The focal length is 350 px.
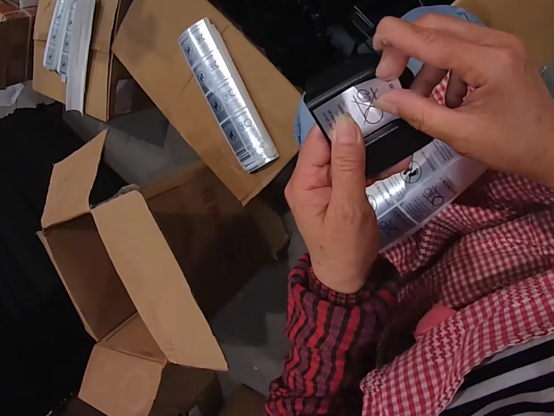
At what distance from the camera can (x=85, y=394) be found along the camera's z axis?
619 millimetres

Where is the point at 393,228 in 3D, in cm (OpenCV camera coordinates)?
(12.7, 2.4, 36.4)

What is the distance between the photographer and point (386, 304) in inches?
9.67

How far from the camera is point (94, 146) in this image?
57.2 centimetres

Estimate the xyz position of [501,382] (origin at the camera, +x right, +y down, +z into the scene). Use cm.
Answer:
(14.3, 12.2, 17.5)

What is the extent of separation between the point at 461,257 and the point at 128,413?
623 millimetres

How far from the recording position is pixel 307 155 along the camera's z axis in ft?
0.751

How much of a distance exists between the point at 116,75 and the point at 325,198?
74.0 centimetres

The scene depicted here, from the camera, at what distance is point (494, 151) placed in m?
0.160

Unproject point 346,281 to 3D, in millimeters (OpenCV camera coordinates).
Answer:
(48, 52, 239)

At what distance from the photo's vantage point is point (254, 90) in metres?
0.577

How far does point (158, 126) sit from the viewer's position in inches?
42.59

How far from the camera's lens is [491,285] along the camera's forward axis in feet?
0.975

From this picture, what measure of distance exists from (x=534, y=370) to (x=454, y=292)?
6.17 inches

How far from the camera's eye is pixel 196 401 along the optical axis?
136.0 centimetres

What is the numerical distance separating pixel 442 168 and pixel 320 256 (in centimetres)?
17.2

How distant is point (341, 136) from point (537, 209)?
24.1cm

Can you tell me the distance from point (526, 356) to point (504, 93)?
6.61 inches
